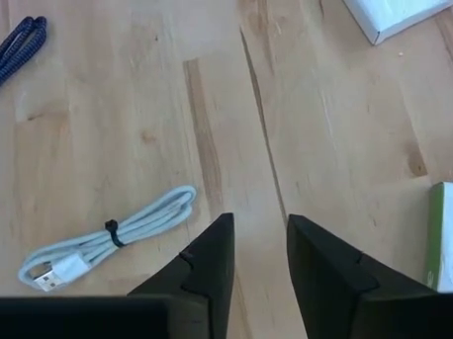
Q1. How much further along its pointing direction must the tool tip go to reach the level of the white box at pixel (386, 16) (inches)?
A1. about 4.6 inches

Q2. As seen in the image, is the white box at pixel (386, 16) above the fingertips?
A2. yes

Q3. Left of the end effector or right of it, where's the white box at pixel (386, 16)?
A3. right

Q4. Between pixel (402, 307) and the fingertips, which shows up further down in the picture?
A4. pixel (402, 307)

